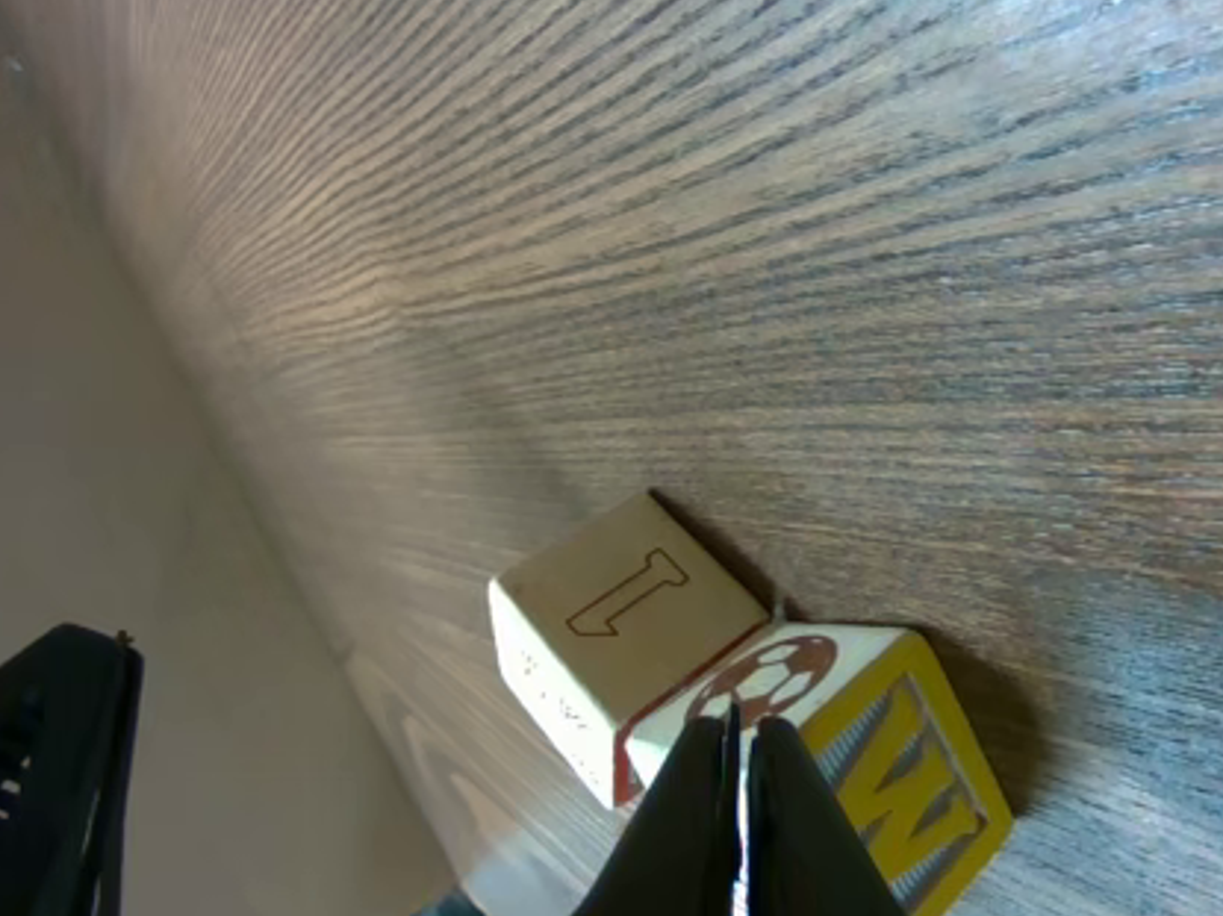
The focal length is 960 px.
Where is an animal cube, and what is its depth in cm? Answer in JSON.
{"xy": [847, 678], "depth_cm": 10.7}
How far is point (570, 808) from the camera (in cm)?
29.9
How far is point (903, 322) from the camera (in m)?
0.087
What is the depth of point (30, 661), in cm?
18.7
